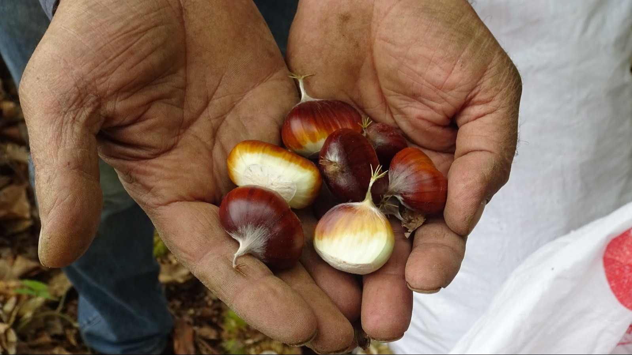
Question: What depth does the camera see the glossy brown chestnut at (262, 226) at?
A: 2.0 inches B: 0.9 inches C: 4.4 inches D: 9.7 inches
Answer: D

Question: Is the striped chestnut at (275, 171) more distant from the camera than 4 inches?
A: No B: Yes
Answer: B

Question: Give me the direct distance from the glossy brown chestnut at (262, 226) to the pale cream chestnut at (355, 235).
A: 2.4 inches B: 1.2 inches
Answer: B

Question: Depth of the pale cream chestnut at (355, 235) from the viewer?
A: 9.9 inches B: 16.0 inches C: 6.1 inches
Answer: A

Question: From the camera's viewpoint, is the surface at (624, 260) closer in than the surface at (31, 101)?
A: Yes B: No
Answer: B

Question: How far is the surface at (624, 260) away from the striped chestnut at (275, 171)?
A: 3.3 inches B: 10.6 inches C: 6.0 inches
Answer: C

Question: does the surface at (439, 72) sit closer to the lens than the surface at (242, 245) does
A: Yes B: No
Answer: B

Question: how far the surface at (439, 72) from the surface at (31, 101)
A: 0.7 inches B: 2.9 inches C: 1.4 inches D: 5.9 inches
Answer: D

